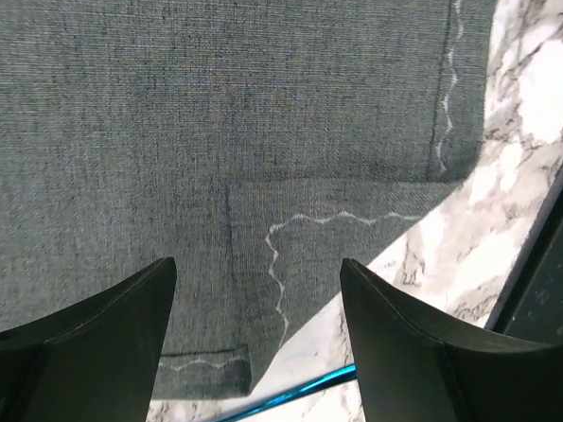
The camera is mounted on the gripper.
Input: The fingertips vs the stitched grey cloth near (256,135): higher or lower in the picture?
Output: lower
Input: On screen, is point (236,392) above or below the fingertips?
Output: below
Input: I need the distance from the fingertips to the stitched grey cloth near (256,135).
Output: approx 2.5 inches
